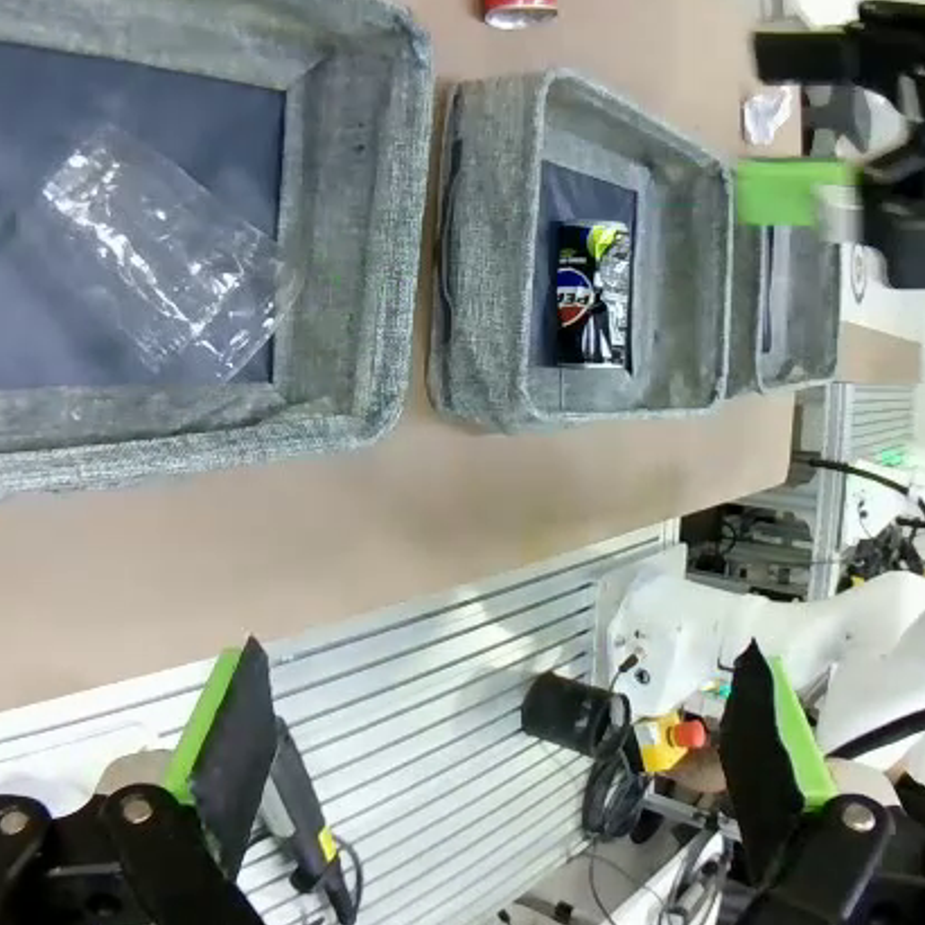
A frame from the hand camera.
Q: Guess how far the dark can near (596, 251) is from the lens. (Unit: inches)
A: 22.8 in
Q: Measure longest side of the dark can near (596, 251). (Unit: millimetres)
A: 106 mm
